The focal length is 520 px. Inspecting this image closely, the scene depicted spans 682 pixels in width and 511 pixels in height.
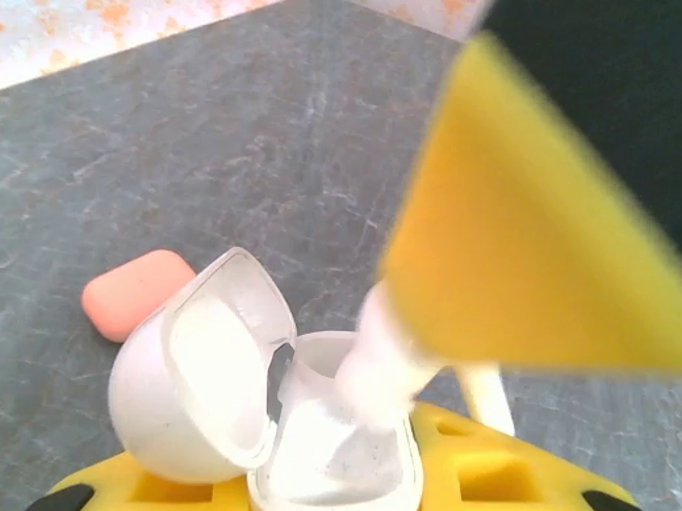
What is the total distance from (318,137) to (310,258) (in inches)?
5.74

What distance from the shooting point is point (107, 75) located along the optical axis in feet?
1.571

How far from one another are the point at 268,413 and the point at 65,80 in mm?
502

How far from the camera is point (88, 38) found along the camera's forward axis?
521 mm

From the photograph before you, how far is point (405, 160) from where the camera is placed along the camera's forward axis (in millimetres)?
431

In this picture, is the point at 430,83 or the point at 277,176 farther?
the point at 430,83

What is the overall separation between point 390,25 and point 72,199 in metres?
0.462

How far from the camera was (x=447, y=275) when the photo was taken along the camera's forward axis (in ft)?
0.179

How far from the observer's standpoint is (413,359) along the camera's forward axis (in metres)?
0.063

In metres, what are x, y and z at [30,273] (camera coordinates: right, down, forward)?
(-0.184, 0.011, 0.301)

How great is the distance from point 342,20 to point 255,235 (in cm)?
41.3

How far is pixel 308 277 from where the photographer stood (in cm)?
32.5

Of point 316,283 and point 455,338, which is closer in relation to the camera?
point 455,338

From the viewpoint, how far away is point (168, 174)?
0.384 meters

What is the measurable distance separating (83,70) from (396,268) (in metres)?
0.523

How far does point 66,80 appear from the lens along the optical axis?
1.523 feet

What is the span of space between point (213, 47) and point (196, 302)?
540 mm

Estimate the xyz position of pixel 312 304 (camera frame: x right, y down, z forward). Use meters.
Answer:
(-0.017, 0.029, 0.311)

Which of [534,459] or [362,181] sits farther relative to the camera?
[362,181]

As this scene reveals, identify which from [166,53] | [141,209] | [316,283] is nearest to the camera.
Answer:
[316,283]

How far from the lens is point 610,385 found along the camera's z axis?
0.965ft

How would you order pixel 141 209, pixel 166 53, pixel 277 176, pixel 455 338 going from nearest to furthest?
1. pixel 455 338
2. pixel 141 209
3. pixel 277 176
4. pixel 166 53

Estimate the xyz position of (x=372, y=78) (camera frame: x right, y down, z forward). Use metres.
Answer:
(0.033, -0.185, 0.534)
